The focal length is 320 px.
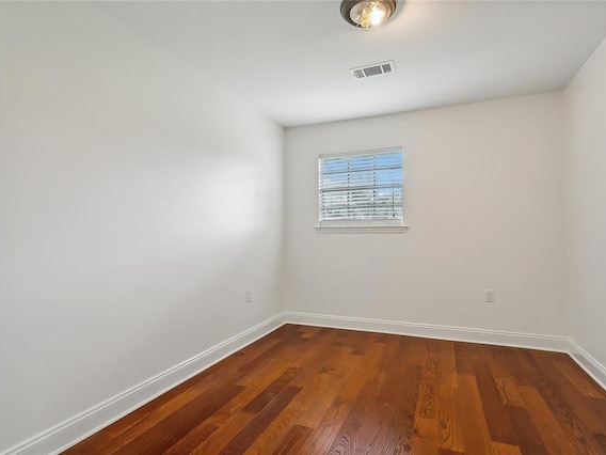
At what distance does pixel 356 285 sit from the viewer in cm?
354

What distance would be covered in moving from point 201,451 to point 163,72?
7.55 ft

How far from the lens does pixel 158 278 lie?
7.14 feet

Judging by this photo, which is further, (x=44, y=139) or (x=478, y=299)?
(x=478, y=299)

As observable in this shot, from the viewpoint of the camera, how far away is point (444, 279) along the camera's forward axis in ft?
10.4

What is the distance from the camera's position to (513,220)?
2950 mm

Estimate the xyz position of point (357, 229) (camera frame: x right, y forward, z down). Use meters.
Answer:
(0.61, 3.54, 0.02)

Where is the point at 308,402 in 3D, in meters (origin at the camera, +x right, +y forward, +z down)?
(0.04, 1.99, 1.08)

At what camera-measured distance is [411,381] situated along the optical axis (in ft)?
7.34

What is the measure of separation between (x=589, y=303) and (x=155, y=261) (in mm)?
3167

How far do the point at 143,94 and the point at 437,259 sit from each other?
9.46 ft

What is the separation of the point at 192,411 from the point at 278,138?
2.88 meters

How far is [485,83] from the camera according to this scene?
8.84 feet

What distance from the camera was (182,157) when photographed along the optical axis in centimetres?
240

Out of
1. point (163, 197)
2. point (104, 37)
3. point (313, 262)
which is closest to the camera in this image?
point (104, 37)

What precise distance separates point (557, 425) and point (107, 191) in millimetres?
2790

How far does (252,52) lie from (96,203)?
4.66 feet

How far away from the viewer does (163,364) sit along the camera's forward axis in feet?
7.22

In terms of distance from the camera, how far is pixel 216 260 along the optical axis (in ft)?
8.95

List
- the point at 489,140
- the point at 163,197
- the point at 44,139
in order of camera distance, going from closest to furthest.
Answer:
the point at 44,139, the point at 163,197, the point at 489,140

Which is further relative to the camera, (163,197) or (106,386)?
(163,197)

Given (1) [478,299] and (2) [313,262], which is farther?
(2) [313,262]

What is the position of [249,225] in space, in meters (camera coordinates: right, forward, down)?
(-0.53, 3.20, -0.02)
